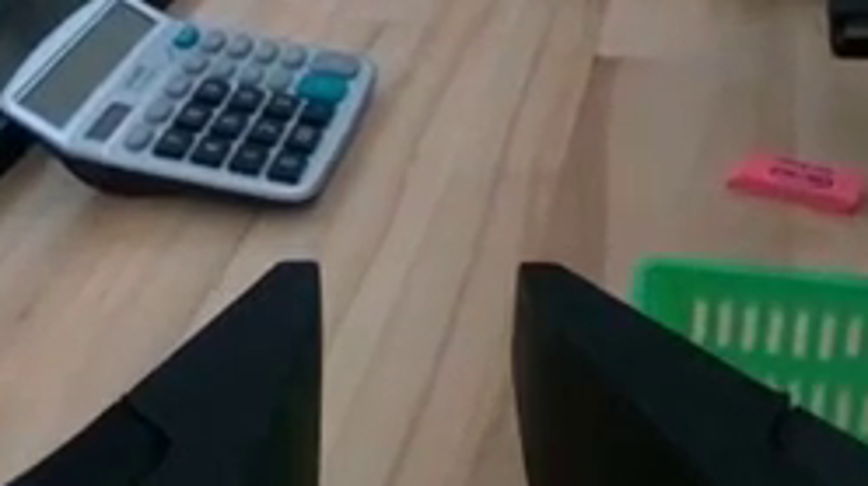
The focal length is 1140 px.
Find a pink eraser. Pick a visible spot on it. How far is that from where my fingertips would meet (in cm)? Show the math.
Where the fingertips would meet: pixel (437, 326), depth ≈ 11.0 cm
Pink eraser: pixel (827, 187), depth ≈ 43.5 cm
Forward = object depth − fingertip depth = 43.5 − 11.0 = 32.5 cm
Right of the fingertips ≈ 18.0 cm
Down from the fingertips ≈ 0.3 cm
Distance = √(forward² + right² + down²) = √(32.5² + 18.0² + 0.3²) = 37.2 cm
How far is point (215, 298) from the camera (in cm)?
42.4
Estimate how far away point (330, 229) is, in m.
0.45
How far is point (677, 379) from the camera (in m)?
0.08
